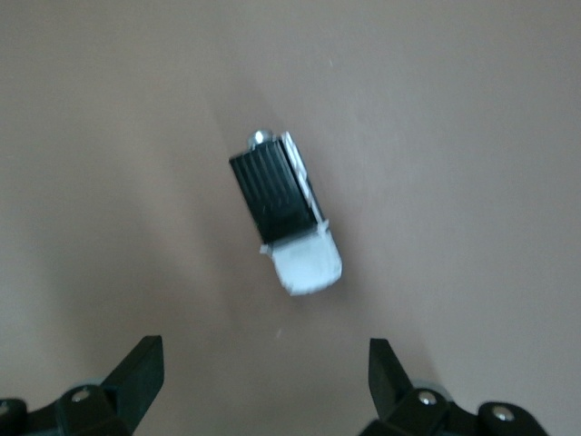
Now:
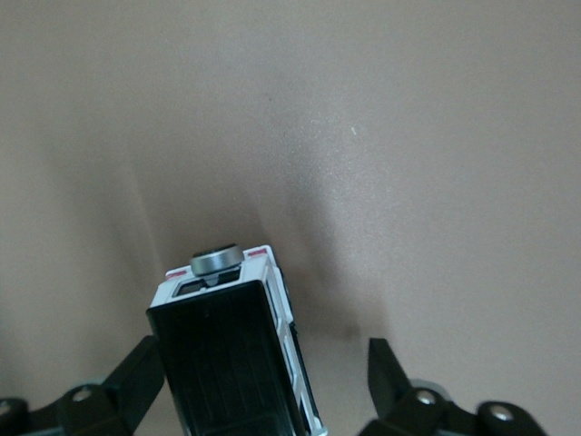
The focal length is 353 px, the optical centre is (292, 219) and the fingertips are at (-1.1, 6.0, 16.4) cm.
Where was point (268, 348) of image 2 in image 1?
[289, 169]
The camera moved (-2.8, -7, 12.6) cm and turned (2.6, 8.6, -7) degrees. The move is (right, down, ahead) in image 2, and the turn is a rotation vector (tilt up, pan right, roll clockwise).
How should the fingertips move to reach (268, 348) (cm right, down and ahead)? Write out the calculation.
Match in image 1: (289, 169)
Lens distortion: small
Without the rotation = (289, 169) rotated by (-2.6, -8.6, 7) degrees = (241, 182)
Parallax in y = 182 − 348 = -166 px
Pixels from centre = 182 − 219 = -37 px
Depth = (focal length × move down − pixels from centre × move ahead) ÷ parallax = (353 × (-7) − (-37) × 12.6) ÷ (-166) = (-2471 − (-466.2)) ÷ (-166) = -2004.8 ÷ (-166) = 12.1 cm
Right of the camera = (x − centre x) × depth ÷ focal length = (268 − 292) × 12.1 ÷ 353 = -0.8 cm
Down from the camera = (y − centre y) × depth ÷ focal length = (348 − 219) × 12.1 ÷ 353 = 4.4 cm
From the fingertips = (right, down, depth) − fingertips = (-0.8, 4.4, 12.1) − (-1.1, 6.0, 16.4) = (0.3, -1.6, -4.3) cm
Would closing now pinch that exact spot? no
